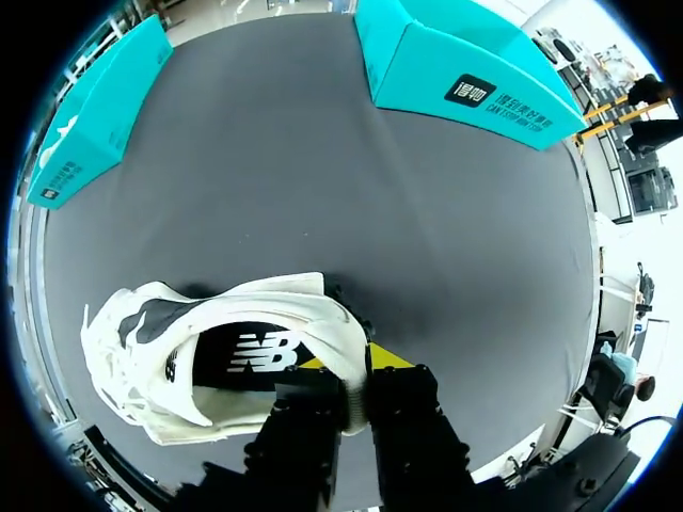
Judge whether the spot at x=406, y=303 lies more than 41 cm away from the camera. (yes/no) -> no
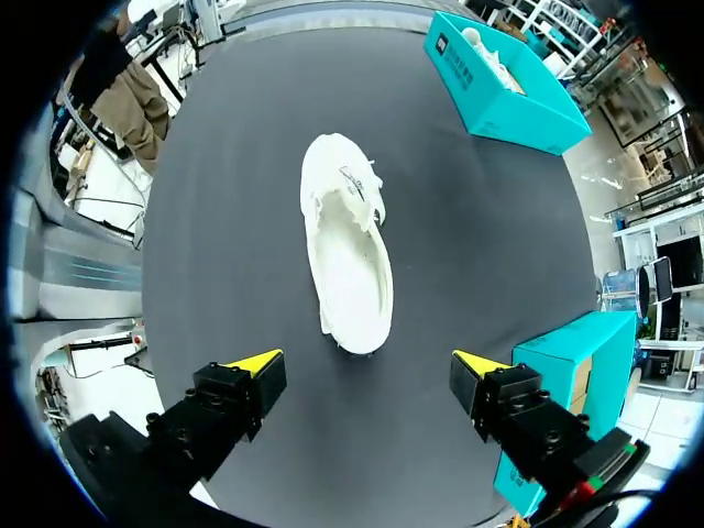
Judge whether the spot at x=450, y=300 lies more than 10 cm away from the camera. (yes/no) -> yes
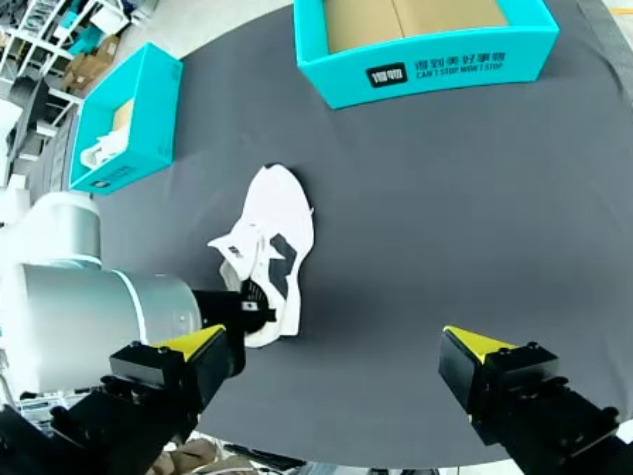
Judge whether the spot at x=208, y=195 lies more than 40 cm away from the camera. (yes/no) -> yes
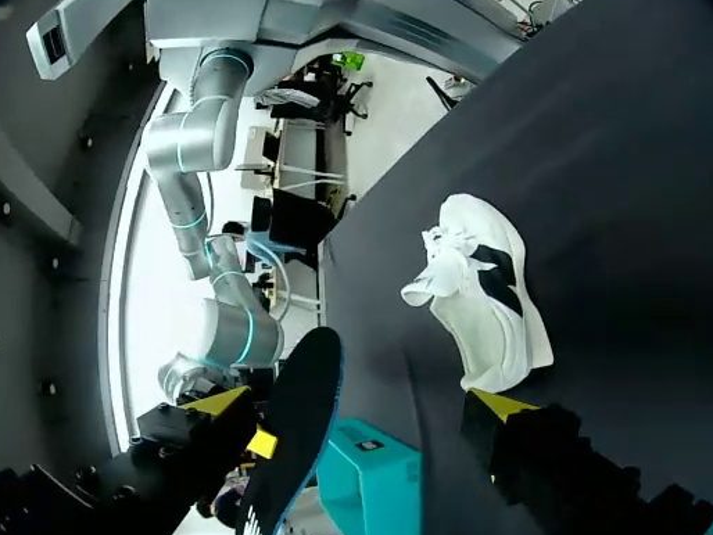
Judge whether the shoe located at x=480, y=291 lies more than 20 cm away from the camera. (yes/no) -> yes
